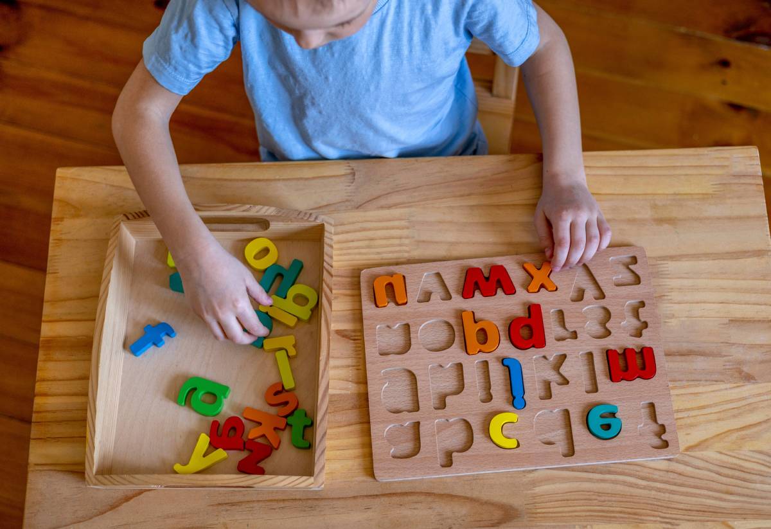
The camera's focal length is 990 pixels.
Q: Would the wooden tray near (477, 385) make it through a 10 cm-wide passage?
A: Yes B: No
A: B
Q: camera to the red letter m near (487, 282) distance pls
A: 104 cm B: 257 cm C: 163 cm
A: A
Q: How long does the red letter m near (487, 282) measure from end to end?
A: 9 cm B: 5 cm C: 15 cm
A: B
Q: How long do you think the colorful wooden letter near (516, 382) is?
A: 11 cm B: 5 cm
A: B
